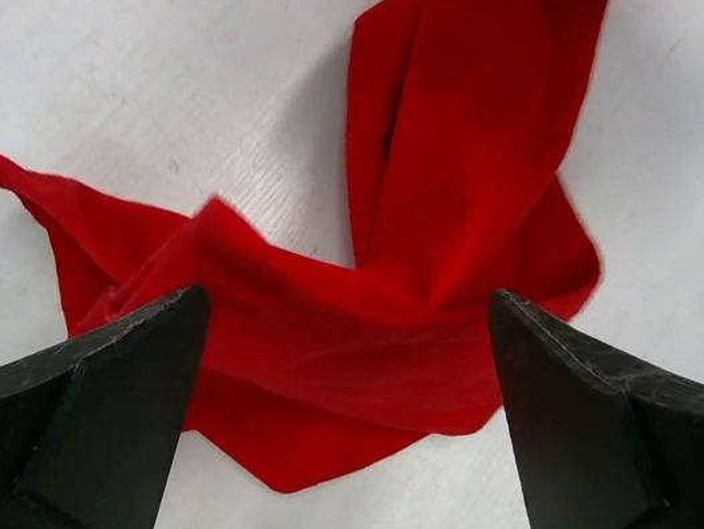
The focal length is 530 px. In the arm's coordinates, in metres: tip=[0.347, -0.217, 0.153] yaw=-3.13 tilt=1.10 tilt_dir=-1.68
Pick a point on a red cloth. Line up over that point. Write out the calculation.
Red cloth: pixel (435, 113)
Spot straight below the gripper: (300, 323)
Offset right in the picture ≈ 0.067 m
Offset up in the picture ≈ 0.112 m
Picture right, in the arm's axes = (cos(yaw), sin(yaw)) = (cos(-3.13), sin(-3.13)) = (-1.000, -0.012)
Picture up, in the arm's axes = (-sin(yaw), cos(yaw)) = (0.012, -1.000)
Move = offset right × picture right + offset up × picture up = 0.067 × (-1.000, -0.012) + 0.112 × (0.012, -1.000) = (-0.066, -0.113) m
Target = tip + move = (0.347, -0.217) + (-0.066, -0.113) = (0.281, -0.330) m
Distance to move = √((-0.066)² + (-0.113)²) = 0.131 m
Lined up before the move (within 0.02 m)? 0.131 ≥ 0.02, so no
